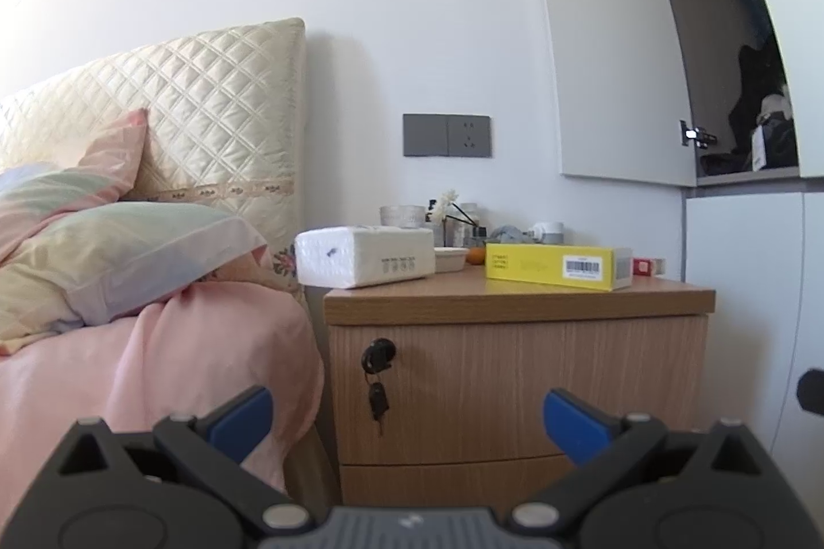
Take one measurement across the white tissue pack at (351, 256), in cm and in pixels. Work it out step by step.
Real size: about 15.7 cm
Edge pixels: (296, 261), (434, 251)
Size in the image = sqrt((434 - 296)^2 + (261 - 251)^2) = 138 px
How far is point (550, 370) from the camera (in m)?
0.380
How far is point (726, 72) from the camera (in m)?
0.744
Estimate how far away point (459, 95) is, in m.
0.770
